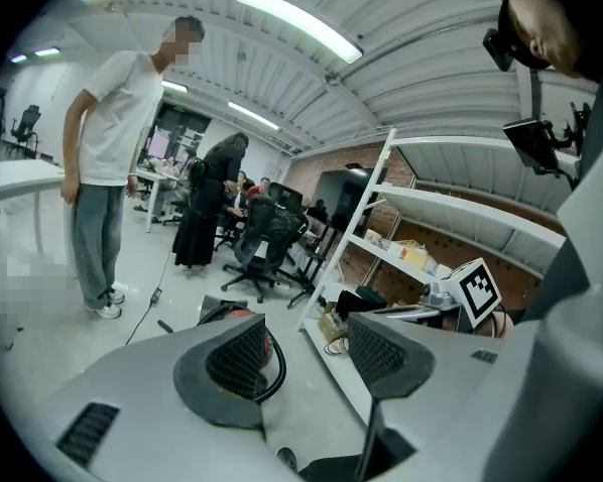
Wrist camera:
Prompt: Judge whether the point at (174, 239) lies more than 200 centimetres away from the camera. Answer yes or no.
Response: No

